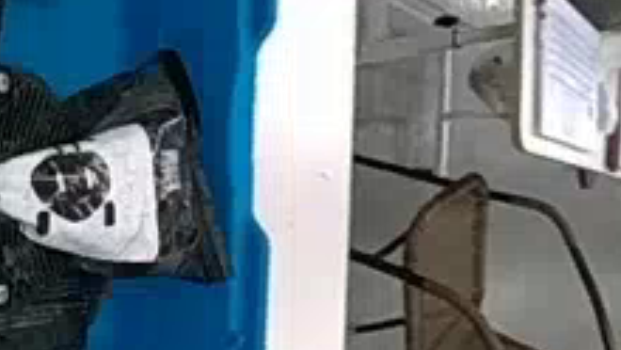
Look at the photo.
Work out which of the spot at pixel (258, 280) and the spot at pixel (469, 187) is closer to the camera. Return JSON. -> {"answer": "spot at pixel (258, 280)"}
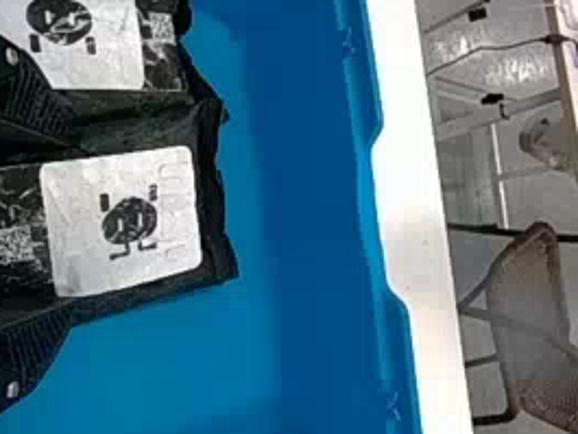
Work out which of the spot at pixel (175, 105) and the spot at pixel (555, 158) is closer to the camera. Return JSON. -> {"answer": "spot at pixel (175, 105)"}
